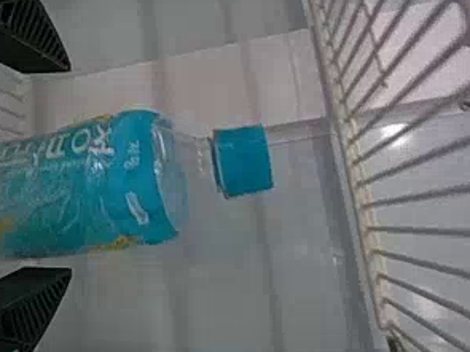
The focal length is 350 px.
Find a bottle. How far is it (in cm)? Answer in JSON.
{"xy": [80, 188], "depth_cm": 13.7}
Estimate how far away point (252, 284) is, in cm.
29.5
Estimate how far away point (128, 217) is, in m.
0.138
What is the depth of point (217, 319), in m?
0.295
